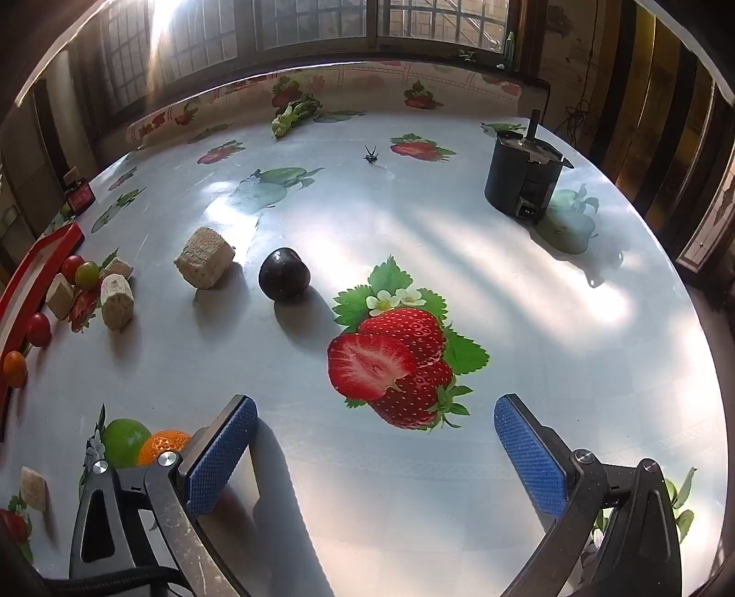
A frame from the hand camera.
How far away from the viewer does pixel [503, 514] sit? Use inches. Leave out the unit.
3.3

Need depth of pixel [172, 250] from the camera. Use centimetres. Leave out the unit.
17.9

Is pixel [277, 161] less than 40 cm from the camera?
yes

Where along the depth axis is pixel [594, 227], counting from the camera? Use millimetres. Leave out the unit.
174

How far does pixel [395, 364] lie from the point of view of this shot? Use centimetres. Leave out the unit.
12.6

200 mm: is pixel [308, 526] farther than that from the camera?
no

